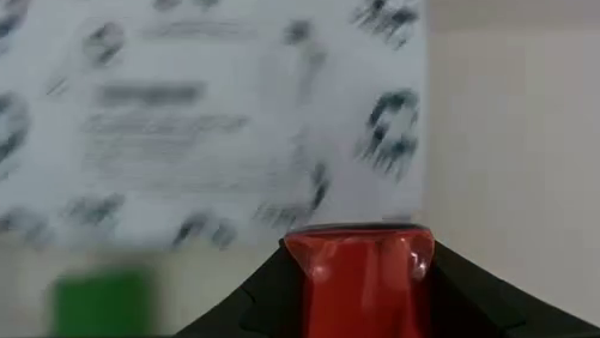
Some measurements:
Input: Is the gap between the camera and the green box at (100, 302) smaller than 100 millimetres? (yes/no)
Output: No.
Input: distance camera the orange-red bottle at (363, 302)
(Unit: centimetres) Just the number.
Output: 7.8
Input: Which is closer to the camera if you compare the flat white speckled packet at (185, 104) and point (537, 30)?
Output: flat white speckled packet at (185, 104)
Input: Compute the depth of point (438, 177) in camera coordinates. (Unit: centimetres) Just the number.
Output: 17.3
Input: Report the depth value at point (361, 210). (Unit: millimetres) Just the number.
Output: 144
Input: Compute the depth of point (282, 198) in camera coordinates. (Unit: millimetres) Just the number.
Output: 149
